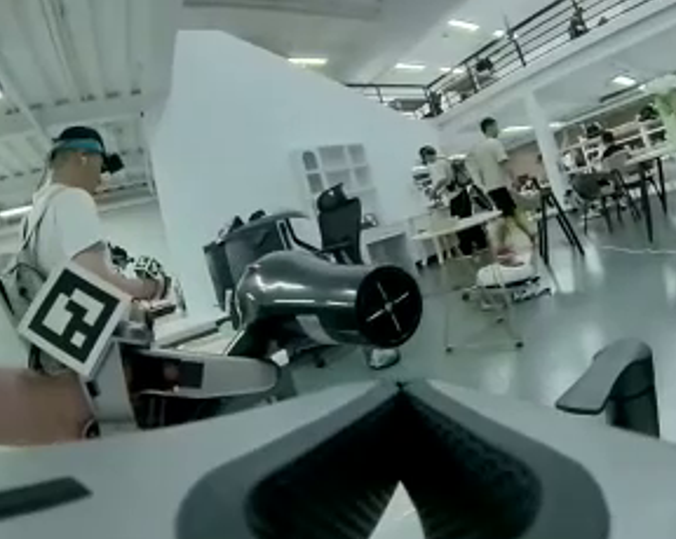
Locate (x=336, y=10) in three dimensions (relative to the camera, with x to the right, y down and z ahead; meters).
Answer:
(-0.235, -5.825, 6.700)

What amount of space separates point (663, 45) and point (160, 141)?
289.65 inches

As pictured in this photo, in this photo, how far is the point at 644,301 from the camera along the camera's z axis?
1.418 meters

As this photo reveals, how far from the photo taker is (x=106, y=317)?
0.786ft

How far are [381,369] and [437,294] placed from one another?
133.6cm

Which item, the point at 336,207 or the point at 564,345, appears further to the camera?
the point at 336,207

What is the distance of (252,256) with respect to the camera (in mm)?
2682

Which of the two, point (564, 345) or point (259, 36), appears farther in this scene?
point (259, 36)

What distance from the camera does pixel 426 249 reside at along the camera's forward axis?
465.7 cm

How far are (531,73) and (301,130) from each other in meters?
4.355

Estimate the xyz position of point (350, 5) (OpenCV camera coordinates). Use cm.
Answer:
(8.3, -592.6, 661.7)

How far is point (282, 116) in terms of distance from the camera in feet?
12.787

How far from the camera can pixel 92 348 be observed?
230 mm

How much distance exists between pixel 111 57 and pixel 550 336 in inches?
142.58

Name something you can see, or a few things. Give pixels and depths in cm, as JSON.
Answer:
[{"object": "hair dryer", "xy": [320, 301], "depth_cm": 22.8}]

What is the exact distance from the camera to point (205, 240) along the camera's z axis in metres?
3.157

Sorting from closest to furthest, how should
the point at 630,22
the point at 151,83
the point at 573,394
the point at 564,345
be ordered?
the point at 573,394 → the point at 564,345 → the point at 151,83 → the point at 630,22

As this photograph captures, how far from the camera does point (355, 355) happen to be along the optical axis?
2.308 meters
